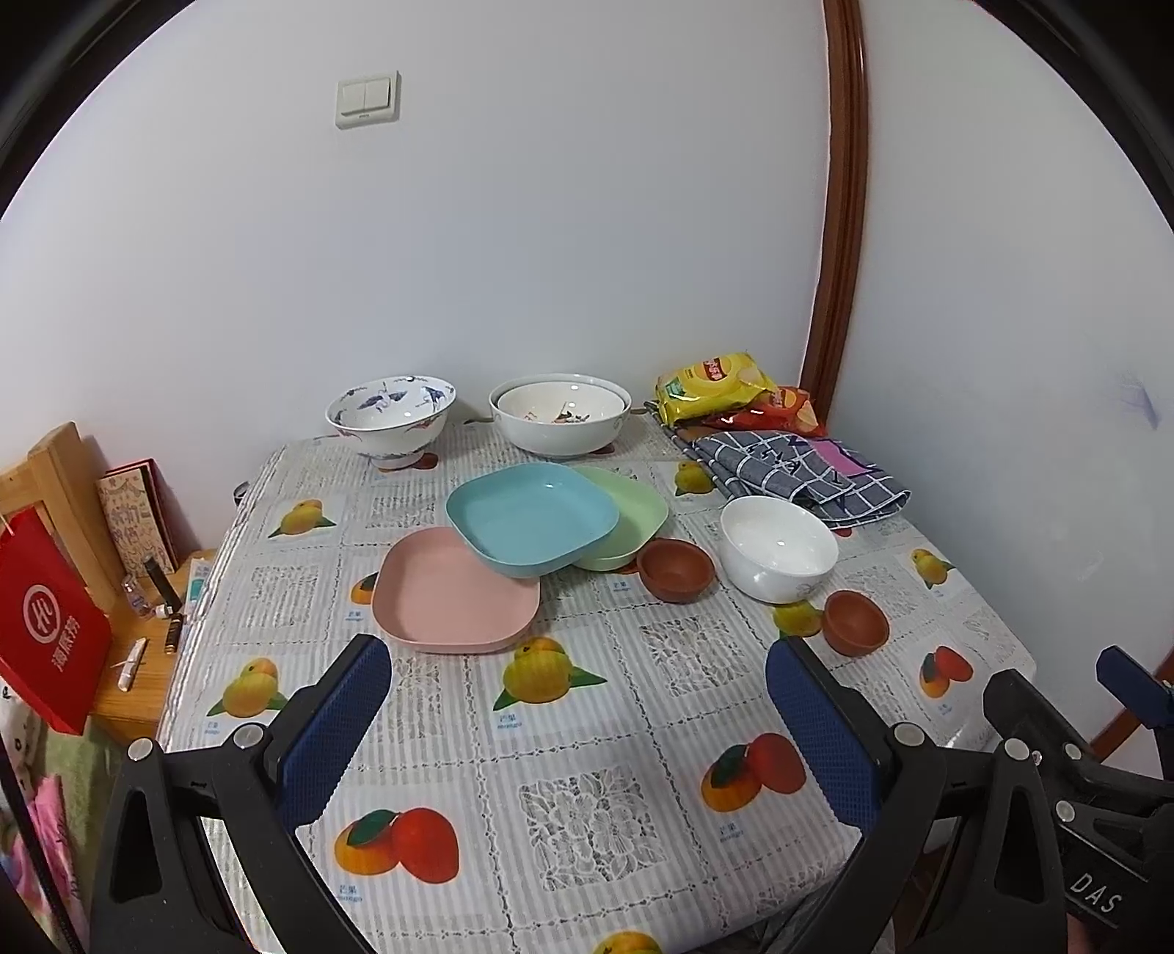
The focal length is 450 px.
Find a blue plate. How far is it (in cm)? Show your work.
Pixel: (527, 518)
Edges: (465, 540), (607, 494)
Size in pixels = √((607 − 465)² + (540 − 494)²) = 149 px
True size ≈ 14.1 cm
Depth = focal length × true size ÷ size in pixels = 450 × 14.1 ÷ 149 = 42.6 cm
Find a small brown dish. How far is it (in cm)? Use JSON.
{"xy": [853, 621], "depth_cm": 36.5}
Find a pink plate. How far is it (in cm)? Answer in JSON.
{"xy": [438, 601], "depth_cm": 38.4}
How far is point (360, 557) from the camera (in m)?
0.424
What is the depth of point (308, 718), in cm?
7.1
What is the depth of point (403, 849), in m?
0.208
